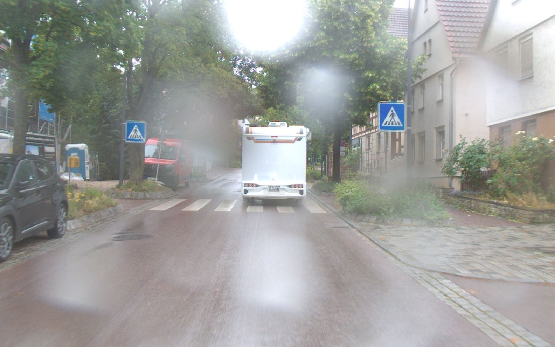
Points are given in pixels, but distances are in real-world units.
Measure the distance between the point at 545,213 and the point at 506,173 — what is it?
10.5 feet

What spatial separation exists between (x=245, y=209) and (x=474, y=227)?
286 inches

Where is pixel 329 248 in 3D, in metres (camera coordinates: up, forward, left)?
(-1.30, 10.29, -0.94)

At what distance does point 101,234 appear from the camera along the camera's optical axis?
1166cm

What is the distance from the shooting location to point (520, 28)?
1878 centimetres

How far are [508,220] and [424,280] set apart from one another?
8.31 meters

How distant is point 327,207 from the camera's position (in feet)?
62.8

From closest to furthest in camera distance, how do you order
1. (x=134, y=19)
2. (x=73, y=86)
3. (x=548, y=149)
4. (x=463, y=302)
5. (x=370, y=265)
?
(x=463, y=302), (x=370, y=265), (x=73, y=86), (x=134, y=19), (x=548, y=149)

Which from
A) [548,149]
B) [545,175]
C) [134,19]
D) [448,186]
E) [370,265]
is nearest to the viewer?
[370,265]

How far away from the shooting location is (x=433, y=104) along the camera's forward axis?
27114 millimetres

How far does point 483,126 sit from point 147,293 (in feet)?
67.9

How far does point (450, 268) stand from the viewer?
8.42 m

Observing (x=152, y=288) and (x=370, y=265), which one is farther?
(x=370, y=265)

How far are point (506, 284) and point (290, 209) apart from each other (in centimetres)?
1100

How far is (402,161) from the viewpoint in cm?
3444

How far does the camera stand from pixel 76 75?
11456mm

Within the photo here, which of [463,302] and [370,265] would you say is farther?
[370,265]

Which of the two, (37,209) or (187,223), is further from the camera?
(187,223)

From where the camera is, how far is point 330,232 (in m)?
12.5

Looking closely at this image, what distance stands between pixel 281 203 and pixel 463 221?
6929mm

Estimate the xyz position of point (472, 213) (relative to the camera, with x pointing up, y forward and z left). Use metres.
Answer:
(-1.14, 17.17, -5.91)

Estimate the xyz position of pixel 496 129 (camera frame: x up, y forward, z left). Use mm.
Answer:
(1546, 20789, -8047)

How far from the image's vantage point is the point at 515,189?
55.2 feet
